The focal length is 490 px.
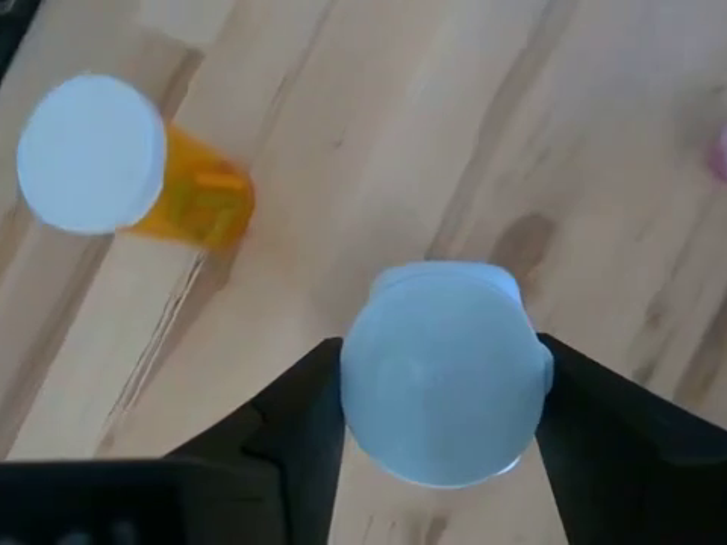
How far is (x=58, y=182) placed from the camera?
14.3 cm

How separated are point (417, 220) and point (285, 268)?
5.5cm

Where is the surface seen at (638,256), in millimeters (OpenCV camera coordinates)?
(94, -5, 162)

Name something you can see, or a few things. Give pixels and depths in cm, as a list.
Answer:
- white bottle [444,371]: 8.6 cm

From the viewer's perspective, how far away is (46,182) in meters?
0.14

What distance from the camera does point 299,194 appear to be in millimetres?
196

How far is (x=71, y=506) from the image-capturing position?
0.04 meters

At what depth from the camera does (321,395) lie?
0.08m

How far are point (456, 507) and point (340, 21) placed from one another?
0.626 feet

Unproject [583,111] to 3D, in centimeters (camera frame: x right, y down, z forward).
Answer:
(7.9, -5.8, 17.0)

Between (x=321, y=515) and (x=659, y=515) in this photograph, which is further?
(x=321, y=515)

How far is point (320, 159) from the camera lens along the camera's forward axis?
19.4cm

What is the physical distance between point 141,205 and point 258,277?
65 millimetres

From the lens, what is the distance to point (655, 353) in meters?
0.16

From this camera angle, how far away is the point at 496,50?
0.18 metres

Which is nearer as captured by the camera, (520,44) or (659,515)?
(659,515)

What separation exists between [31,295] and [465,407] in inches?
8.55

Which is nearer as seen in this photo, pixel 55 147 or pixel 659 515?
pixel 659 515
